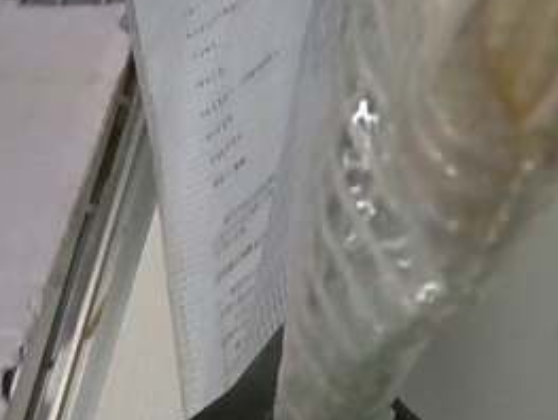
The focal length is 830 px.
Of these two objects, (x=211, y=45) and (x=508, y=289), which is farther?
(x=211, y=45)

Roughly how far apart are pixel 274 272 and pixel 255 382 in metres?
0.169

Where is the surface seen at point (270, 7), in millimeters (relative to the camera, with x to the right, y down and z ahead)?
(-3, -78, 329)

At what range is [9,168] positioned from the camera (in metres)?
0.387

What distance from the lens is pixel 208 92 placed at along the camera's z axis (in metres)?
0.332

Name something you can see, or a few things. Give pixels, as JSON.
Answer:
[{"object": "bulging sleeve", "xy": [442, 90]}]

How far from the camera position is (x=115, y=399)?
1.024 feet

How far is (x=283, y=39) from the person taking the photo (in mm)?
319

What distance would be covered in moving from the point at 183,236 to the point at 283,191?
50 millimetres

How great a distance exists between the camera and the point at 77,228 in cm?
35.6

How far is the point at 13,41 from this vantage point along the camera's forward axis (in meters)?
0.415

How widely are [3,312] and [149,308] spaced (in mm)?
78

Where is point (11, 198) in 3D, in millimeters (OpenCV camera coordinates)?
(-117, -5, 379)

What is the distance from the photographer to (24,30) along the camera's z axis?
0.413 meters

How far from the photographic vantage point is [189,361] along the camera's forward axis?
0.981 ft

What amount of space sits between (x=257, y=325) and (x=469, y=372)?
0.241 feet
